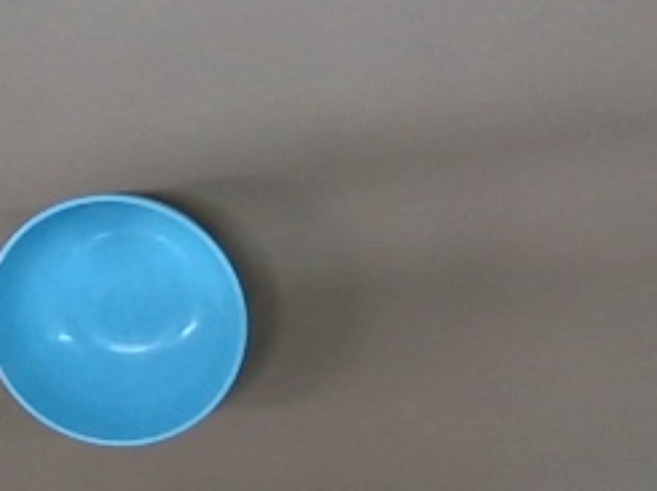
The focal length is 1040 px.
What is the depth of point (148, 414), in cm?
56.2
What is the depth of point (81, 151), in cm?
56.5
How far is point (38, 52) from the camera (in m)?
0.553
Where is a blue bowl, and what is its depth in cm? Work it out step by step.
Pixel: (113, 299)
Edge pixels: (115, 197), (115, 444)
Size in pixels = 444 - 197 = 247 px
Real size ≈ 13.3 cm
Distance = focal length * real size / size in pixels = 1040 * 13.3 / 247 = 56.0 cm
